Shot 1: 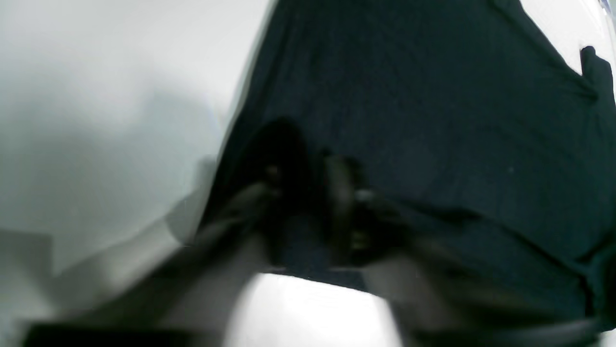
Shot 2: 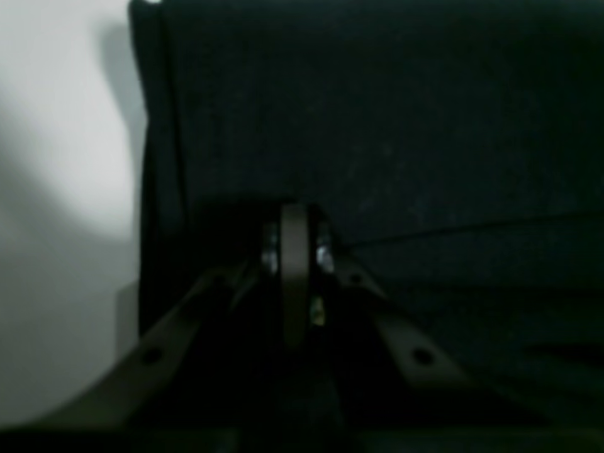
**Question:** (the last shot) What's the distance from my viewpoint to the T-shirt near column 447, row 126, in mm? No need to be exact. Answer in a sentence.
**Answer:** The z-distance from the camera to the T-shirt near column 447, row 126 is 131 millimetres.

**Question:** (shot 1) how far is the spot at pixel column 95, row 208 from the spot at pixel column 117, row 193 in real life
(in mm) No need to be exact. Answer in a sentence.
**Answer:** The vector from the spot at pixel column 117, row 193 to the spot at pixel column 95, row 208 has a length of 11 millimetres.

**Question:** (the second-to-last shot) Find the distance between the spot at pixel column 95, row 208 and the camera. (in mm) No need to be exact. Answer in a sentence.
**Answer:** The spot at pixel column 95, row 208 is at a depth of 117 millimetres.

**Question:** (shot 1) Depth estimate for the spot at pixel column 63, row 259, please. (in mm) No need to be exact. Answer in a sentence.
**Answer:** The depth of the spot at pixel column 63, row 259 is 111 millimetres.

